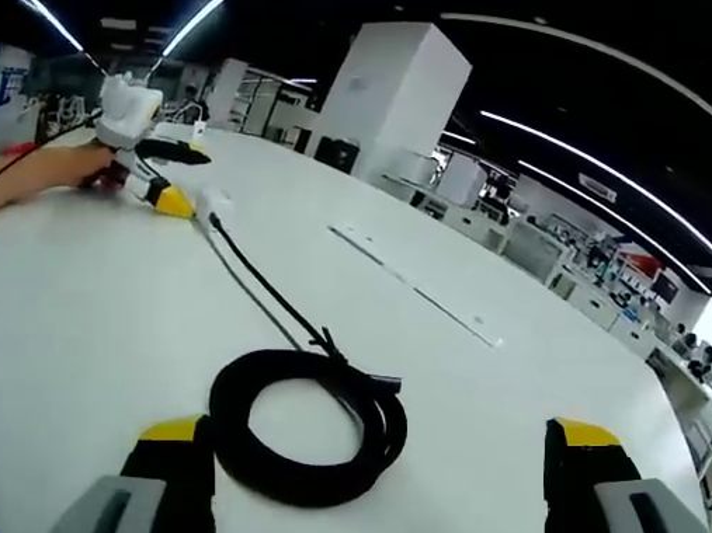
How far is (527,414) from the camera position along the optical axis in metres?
0.195

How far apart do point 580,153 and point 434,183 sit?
10.150 ft

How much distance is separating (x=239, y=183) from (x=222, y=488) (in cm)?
53.4

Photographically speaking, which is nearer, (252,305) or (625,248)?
(252,305)

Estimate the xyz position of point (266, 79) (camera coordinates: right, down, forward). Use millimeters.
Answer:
(-2093, -4268, 5521)

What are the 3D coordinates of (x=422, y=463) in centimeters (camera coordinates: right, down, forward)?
(3.4, 10.6, 13.2)

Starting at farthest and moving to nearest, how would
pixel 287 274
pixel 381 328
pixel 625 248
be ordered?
pixel 625 248
pixel 287 274
pixel 381 328

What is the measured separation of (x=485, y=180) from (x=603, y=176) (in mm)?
3592

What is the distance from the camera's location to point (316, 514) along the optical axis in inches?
3.58

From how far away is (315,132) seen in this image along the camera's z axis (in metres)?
3.369

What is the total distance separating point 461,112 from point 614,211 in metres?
3.585

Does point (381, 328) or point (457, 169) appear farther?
point (457, 169)

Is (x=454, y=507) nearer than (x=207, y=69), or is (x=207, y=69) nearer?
(x=454, y=507)

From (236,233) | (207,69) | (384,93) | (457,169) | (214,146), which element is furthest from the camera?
(207,69)

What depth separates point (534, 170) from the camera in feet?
16.780

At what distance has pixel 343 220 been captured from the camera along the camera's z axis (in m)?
0.516

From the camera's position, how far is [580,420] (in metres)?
0.205

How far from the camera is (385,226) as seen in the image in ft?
1.944

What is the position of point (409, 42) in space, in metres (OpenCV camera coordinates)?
(0.501, -2.433, 2.479)

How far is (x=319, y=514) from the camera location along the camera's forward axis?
0.300 ft

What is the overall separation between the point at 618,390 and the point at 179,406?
54.4 cm

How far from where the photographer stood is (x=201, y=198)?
293mm

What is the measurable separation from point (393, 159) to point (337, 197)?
2.615 metres
